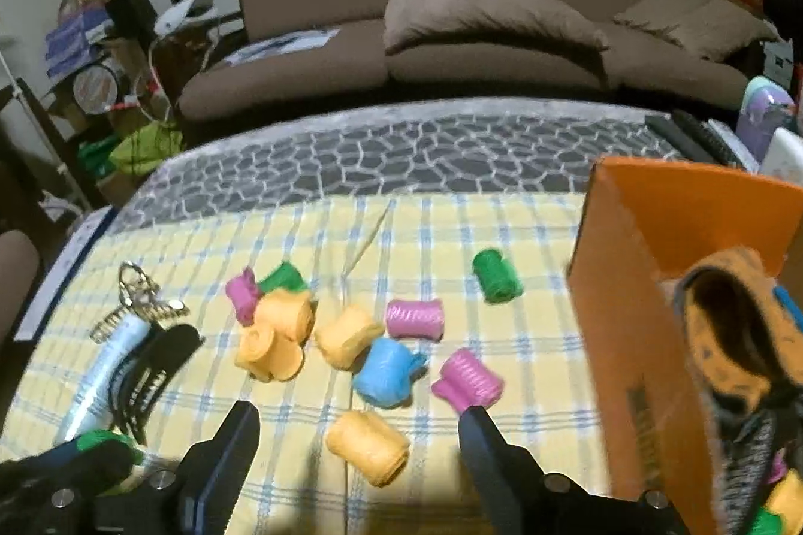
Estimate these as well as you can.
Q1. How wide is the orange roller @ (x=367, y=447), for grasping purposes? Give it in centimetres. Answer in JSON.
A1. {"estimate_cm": 2.6}

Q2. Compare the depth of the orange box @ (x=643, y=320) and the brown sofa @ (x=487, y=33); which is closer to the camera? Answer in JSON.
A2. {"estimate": "orange box"}

